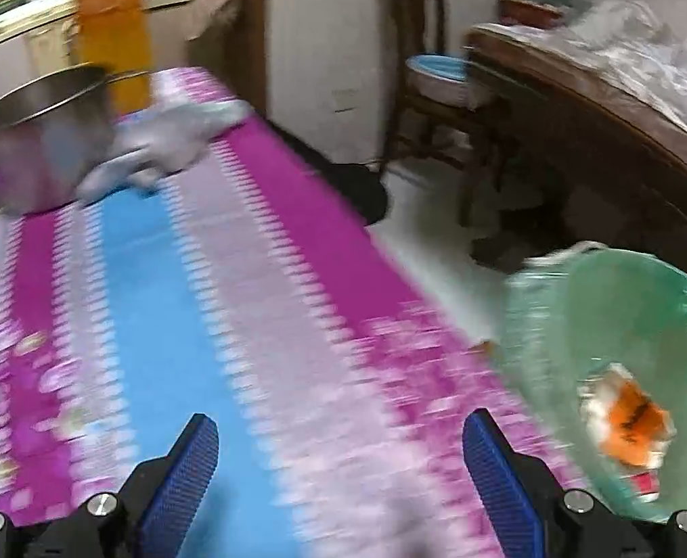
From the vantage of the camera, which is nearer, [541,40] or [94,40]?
[94,40]

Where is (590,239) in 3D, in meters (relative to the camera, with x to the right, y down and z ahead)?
(0.733, -0.134, 1.078)

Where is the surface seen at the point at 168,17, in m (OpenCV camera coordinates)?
(-0.606, -0.939, 1.161)

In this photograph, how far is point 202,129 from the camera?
32.8 cm

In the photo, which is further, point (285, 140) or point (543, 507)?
point (285, 140)

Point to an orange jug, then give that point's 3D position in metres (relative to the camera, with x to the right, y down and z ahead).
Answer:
(112, 27), at (-0.245, -0.279, 0.335)

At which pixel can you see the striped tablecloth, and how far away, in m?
[149, 291], 0.224 m

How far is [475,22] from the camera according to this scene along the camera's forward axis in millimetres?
1562

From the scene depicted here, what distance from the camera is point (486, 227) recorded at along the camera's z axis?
1506 mm

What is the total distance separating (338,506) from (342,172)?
145.4 cm

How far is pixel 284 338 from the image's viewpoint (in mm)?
209

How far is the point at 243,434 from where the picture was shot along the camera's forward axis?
16.9cm

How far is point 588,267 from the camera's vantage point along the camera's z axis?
0.284 metres

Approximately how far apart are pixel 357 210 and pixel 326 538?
1.361 meters

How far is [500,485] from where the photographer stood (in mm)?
82

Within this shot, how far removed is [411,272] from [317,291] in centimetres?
111.1

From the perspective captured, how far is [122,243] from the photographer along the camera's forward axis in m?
0.253

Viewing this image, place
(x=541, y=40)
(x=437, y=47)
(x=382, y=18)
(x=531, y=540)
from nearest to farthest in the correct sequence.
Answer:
(x=531, y=540), (x=541, y=40), (x=382, y=18), (x=437, y=47)

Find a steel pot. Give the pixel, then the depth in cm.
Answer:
[47, 142], 24.4 cm

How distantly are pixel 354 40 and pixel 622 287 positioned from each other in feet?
4.571
